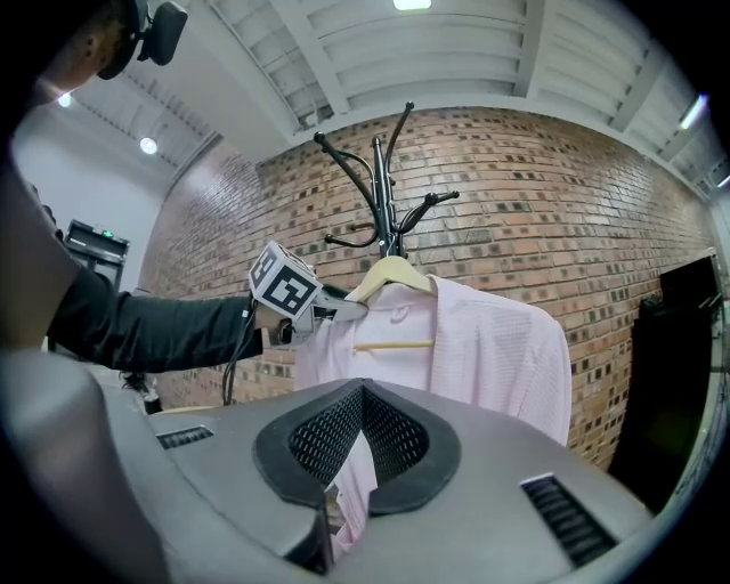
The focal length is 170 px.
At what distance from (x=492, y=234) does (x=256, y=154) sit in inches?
85.65

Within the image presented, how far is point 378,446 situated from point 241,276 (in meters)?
1.30

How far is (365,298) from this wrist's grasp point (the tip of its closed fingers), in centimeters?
22.8

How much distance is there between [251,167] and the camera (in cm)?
139.3

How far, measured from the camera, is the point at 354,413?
0.310ft

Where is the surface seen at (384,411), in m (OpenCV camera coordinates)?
(0.013, 0.069, 0.084)

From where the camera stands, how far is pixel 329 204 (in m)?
0.96

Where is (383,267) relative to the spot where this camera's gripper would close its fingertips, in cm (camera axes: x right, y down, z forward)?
(5.0, -9.1, 22.0)

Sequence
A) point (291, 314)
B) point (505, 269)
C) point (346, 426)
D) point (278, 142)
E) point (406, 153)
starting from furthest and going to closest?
point (278, 142) → point (406, 153) → point (505, 269) → point (291, 314) → point (346, 426)

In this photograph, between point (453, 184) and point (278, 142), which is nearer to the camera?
point (453, 184)

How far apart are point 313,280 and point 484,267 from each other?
28.71 inches

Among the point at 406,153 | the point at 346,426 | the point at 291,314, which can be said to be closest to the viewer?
the point at 346,426

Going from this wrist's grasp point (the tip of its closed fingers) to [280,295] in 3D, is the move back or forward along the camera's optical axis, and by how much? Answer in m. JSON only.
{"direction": "forward", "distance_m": 0.108}

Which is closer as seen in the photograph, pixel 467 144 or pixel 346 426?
pixel 346 426

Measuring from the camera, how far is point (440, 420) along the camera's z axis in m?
0.06

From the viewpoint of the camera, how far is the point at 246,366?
92.7 cm

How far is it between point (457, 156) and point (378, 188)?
839 mm

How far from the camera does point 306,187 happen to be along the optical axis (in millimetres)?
1054

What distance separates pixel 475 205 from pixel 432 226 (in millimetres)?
257

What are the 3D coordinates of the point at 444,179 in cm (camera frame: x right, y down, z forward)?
(44.9, -58.3, 79.4)

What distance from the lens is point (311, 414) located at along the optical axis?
6.8 cm

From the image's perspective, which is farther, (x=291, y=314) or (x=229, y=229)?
(x=229, y=229)

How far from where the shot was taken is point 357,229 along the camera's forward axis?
0.87 m

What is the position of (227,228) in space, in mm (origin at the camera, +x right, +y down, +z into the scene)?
(-1164, -509, 1239)

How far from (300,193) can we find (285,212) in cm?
16.8

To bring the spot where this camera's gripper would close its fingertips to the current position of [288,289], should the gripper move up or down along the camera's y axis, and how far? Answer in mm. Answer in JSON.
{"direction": "up", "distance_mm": 50}

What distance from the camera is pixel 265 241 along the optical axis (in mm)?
1050
